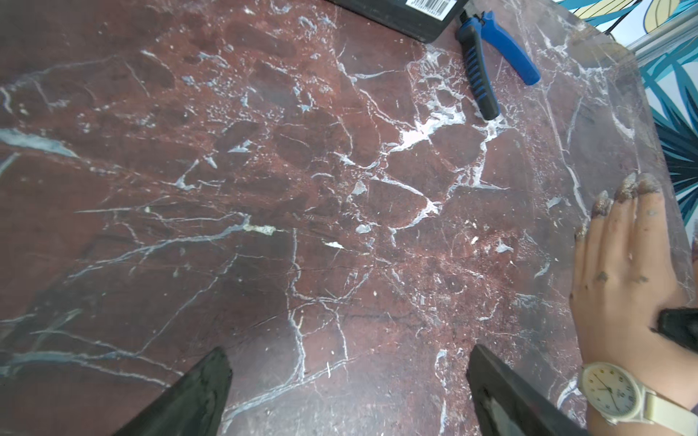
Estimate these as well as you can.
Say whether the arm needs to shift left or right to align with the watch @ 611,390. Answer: right
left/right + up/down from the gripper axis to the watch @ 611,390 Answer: Right 194 mm and down 99 mm
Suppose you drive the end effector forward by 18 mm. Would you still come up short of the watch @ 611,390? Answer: Yes
